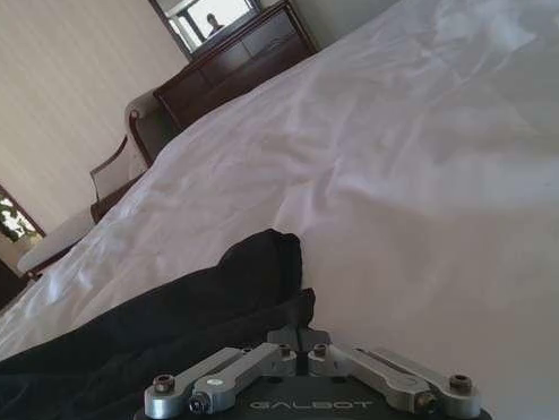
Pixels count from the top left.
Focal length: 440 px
Query: How far would I have to move to get from pixel 332,155 to pixel 205,97 in a straight line, in millimetres? Return JSON.
Result: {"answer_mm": 2858}
Query: How far would I have to move to get from pixel 293,186 to pixel 8,46 in a straight line, in millimetres? Return JSON.
Result: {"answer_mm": 4118}
Query: How far would I have to move to get from pixel 46,109 to pixel 8,336 in a straight line, in millimetres? Return JSON.
Result: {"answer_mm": 3806}
Query: Estimate the distance from the camera to pixel 8,46. [millimetres] Return JSON.
Result: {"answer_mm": 3712}
Query: Going by depth from the camera, is pixel 332,155 the nearer one relative to pixel 205,97? Return JSON.
Result: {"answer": true}
Query: Determine whether pixel 344,67 is located at a distance greater than 1900 millimeters from the camera. Return JSON.
Result: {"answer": false}
